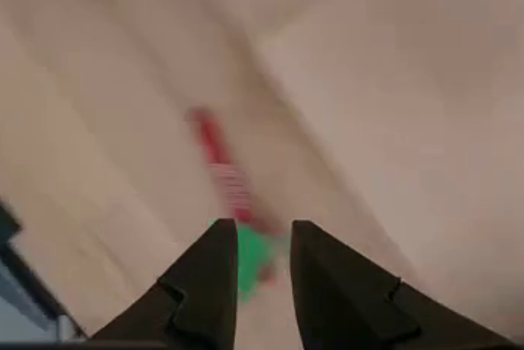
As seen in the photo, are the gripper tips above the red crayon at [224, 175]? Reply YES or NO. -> NO.
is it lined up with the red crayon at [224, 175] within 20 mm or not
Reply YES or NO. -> NO.
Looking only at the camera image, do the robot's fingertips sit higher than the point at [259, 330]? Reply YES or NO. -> YES.
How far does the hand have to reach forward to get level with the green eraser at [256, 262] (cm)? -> 10.0 cm.
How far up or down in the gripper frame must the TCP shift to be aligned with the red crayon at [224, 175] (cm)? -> Down 2.9 cm.
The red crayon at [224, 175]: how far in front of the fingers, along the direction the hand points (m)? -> 0.104 m.
